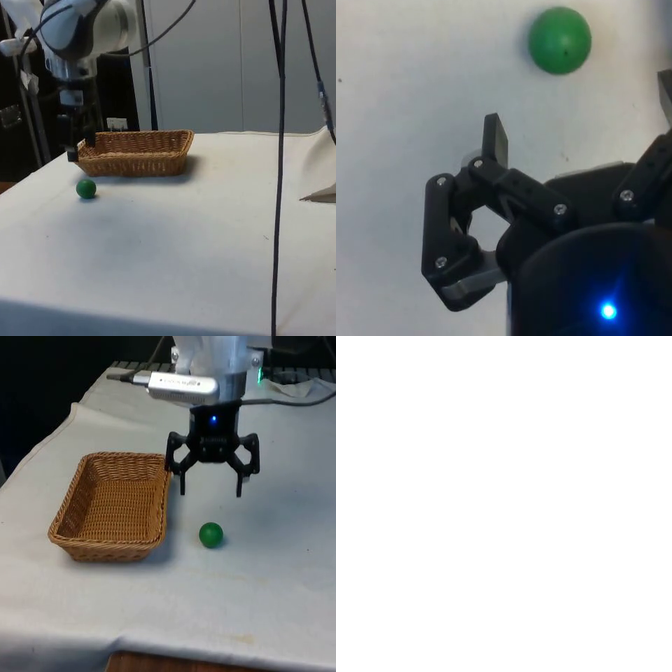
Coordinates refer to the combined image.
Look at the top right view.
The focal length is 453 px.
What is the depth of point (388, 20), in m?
0.324
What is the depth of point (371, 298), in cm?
50.2
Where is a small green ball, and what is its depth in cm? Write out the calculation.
Pixel: (561, 40)
Endpoints: (559, 7), (559, 74)
Span in pixels = 74 - 7 = 67 px
Physical span: about 4.3 cm
Distance from the camera = focal length * physical span / span in pixels = 453 * 4.3 / 67 = 29.1 cm
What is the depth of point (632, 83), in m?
0.349
